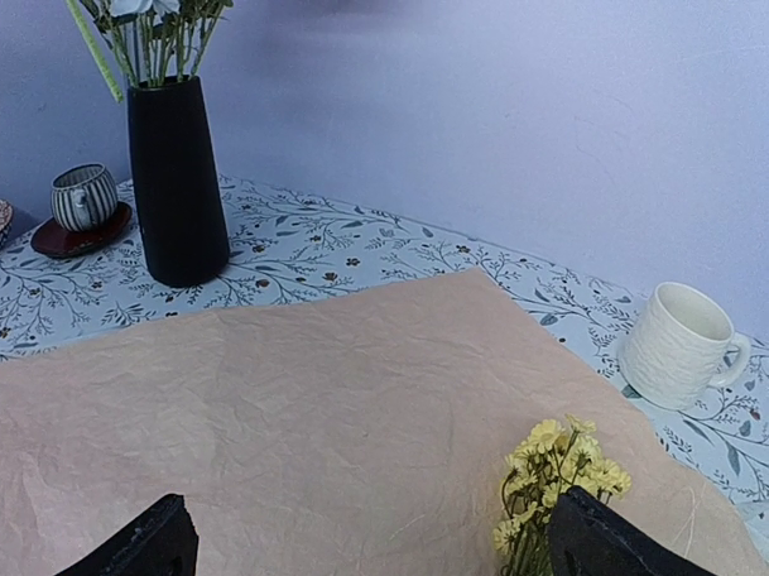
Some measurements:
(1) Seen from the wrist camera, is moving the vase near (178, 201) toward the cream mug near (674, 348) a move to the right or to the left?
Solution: right
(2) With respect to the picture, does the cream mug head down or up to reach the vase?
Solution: up
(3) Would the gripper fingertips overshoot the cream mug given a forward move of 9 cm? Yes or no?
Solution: No
